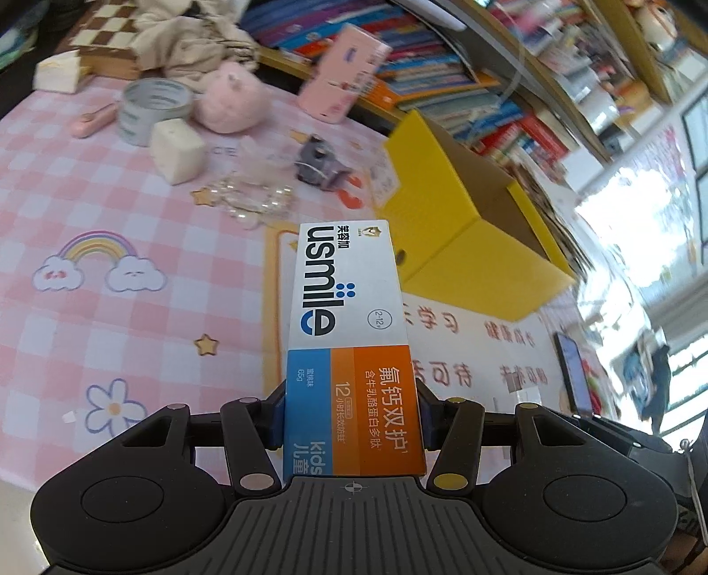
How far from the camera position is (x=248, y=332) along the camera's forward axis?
22.4cm

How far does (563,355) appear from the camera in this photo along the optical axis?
0.501m

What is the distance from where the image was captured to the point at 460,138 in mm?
692

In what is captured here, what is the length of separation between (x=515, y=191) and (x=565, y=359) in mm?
304

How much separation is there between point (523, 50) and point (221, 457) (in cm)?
74.4

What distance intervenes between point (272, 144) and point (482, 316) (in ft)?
1.135

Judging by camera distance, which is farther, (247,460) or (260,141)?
(260,141)

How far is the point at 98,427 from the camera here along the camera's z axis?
0.136 m

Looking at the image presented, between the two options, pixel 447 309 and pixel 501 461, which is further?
pixel 447 309

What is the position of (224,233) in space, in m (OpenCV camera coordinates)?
(-0.109, -0.060, 0.256)

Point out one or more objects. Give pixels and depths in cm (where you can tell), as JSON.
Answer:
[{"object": "yellow box", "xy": [469, 248], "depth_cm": 29.1}, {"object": "tabletop", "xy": [67, 221]}, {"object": "toothpaste carton", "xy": [350, 336], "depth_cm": 12.4}]

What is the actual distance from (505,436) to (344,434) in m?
0.052

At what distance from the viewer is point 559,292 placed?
1.299 feet

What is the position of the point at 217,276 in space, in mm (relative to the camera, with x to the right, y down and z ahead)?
(-104, -22, 233)

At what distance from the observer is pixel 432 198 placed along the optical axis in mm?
311

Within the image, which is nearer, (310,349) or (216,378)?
(310,349)

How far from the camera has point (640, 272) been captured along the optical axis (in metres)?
1.776

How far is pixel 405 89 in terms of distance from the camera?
571mm
